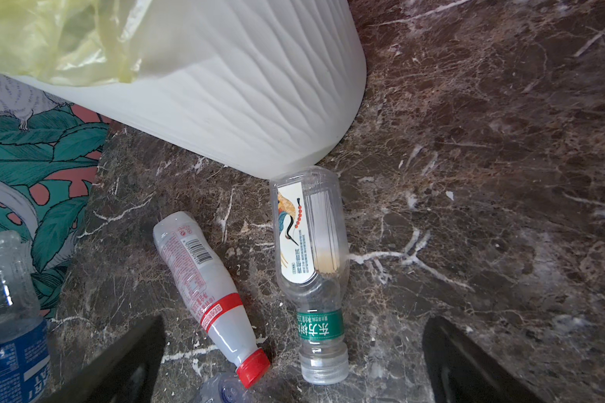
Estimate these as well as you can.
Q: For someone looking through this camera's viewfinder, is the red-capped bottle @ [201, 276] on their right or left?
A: left
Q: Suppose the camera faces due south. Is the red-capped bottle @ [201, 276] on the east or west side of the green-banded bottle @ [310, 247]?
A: east
